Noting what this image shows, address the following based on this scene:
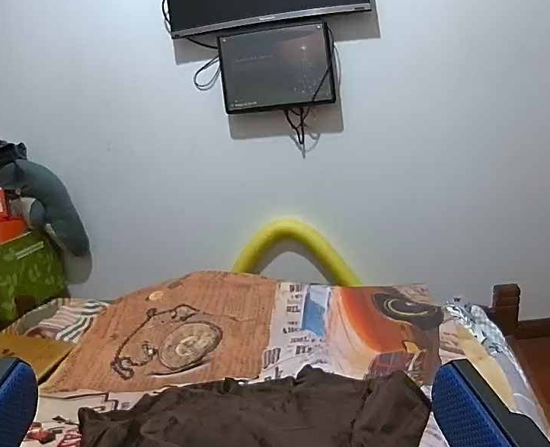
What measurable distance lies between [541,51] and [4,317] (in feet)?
7.371

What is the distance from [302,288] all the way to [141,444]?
1.933ft

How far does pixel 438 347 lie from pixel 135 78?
1.490 meters

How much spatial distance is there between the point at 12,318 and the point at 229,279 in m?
1.030

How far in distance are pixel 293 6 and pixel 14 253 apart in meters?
1.385

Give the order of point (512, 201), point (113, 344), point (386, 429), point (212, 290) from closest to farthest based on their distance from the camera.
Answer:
1. point (386, 429)
2. point (113, 344)
3. point (212, 290)
4. point (512, 201)

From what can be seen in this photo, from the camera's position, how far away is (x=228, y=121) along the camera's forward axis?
1.705 meters

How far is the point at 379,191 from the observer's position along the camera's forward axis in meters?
1.669

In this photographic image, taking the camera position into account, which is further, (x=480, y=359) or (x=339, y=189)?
(x=339, y=189)

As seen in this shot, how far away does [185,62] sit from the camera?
5.515 ft

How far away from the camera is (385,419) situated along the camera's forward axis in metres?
0.462

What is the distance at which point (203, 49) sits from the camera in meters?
1.656

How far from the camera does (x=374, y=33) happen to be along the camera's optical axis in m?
1.543

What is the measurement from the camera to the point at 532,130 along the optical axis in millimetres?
1518

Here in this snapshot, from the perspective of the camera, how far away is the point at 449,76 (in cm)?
153.3

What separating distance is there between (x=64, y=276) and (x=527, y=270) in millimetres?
1960

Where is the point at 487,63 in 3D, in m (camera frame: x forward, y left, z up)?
(1.497, -0.768, 0.570)

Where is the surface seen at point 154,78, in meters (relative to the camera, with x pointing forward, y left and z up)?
(1.714, 0.458, 0.563)

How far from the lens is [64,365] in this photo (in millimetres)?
831

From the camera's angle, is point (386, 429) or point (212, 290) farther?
point (212, 290)

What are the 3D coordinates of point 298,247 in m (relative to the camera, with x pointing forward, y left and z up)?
(1.758, -0.087, -0.091)

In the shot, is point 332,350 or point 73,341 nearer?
point 332,350

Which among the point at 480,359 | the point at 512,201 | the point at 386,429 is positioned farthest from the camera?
the point at 512,201
